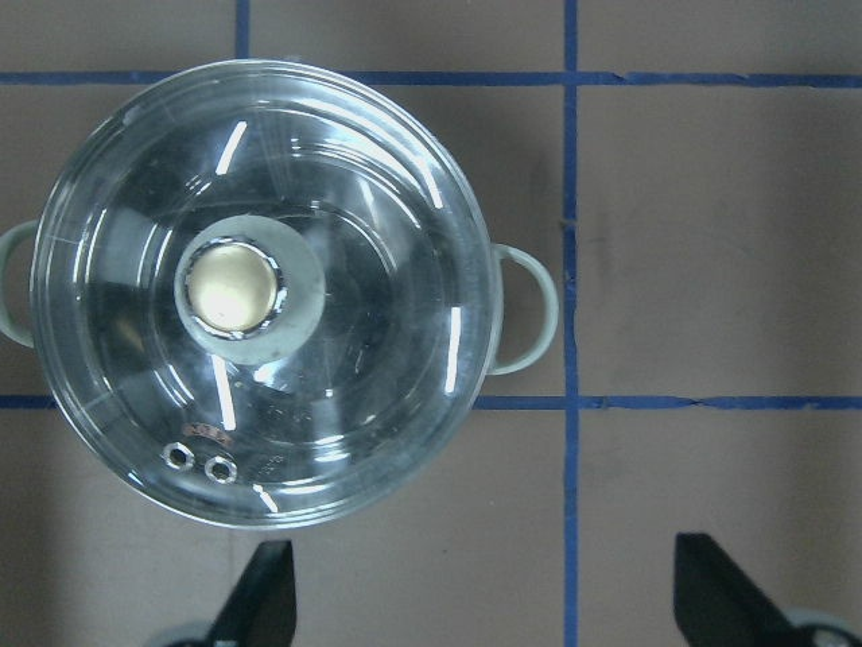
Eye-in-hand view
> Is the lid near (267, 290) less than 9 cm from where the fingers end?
No
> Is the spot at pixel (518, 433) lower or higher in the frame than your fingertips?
Higher
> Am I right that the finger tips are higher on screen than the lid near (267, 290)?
No
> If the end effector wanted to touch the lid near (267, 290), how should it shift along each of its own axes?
8.4 cm to the left; 5.9 cm up; 11.6 cm forward
